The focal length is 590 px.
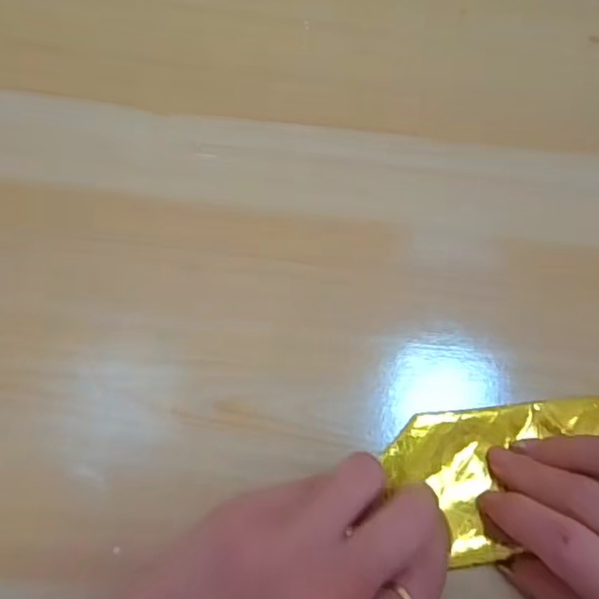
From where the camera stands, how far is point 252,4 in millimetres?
342

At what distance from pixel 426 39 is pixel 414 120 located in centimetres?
5.1

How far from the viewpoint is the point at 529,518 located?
0.703 ft

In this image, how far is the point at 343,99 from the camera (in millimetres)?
357

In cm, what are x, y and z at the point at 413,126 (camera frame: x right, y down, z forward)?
(7.5, -11.3, 35.4)

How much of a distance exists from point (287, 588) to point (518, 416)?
127mm

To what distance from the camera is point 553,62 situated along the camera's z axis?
318 millimetres

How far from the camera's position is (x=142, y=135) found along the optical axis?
1.015ft

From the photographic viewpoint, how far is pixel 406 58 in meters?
0.346

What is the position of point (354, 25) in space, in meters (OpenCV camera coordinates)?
(0.037, -0.176, 0.345)

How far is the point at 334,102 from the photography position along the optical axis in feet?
1.170

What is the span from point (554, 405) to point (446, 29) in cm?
23.1

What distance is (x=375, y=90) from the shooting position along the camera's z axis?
13.96 inches

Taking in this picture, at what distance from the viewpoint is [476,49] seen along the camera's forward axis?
0.334m

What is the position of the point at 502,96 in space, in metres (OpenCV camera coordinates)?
(0.128, -0.127, 0.333)

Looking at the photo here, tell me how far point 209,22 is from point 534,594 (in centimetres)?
33.2

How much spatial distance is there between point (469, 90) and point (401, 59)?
0.048m
